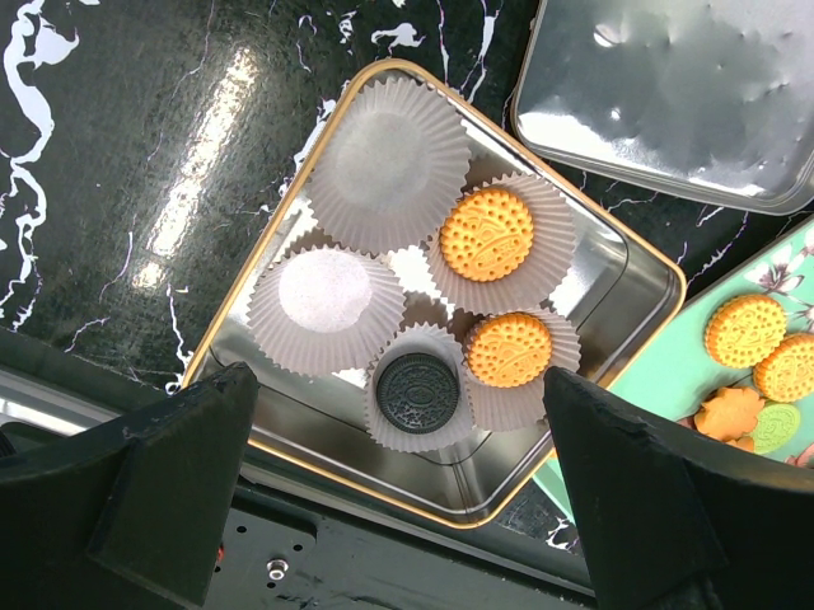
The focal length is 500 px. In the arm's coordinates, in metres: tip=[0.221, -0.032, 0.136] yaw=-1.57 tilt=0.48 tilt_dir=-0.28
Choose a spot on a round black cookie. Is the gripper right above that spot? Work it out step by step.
Round black cookie: pixel (416, 388)
Where the gripper would land: (375, 265)
Offset right in the image ~ 0.022 m
Offset up in the image ~ -0.074 m
Image right, in the arm's axes = (cos(yaw), sin(yaw)) = (cos(-1.57), sin(-1.57)) = (0.001, -1.000)
Image up, in the arm's axes = (-sin(yaw), cos(yaw)) = (1.000, 0.001)
Move = offset right * image right + offset up * image up = 0.022 * (0.001, -1.000) + (-0.074) * (1.000, 0.001) = (-0.074, -0.022) m
Goal = tip + move = (0.221, -0.032) + (-0.074, -0.022) = (0.147, -0.054) m
Length of the move = sqrt((-0.074)**2 + (-0.022)**2) = 0.077 m
Lined up (within 0.02 m)? 0.077 >= 0.02, so no
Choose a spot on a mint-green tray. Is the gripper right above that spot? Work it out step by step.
Mint-green tray: pixel (674, 374)
Where the gripper would land: (375, 265)
Offset right in the image ~ 0.193 m
Offset up in the image ~ -0.086 m
Image right, in the arm's axes = (cos(yaw), sin(yaw)) = (cos(-1.57), sin(-1.57)) = (0.001, -1.000)
Image up, in the arm's axes = (-sin(yaw), cos(yaw)) = (1.000, 0.001)
Move = offset right * image right + offset up * image up = 0.193 * (0.001, -1.000) + (-0.086) * (1.000, 0.001) = (-0.086, -0.193) m
Goal = tip + move = (0.221, -0.032) + (-0.086, -0.193) = (0.135, -0.225) m
Length of the move = sqrt((-0.086)**2 + (-0.193)**2) = 0.211 m
Lined up (within 0.02 m)? 0.211 >= 0.02, so no
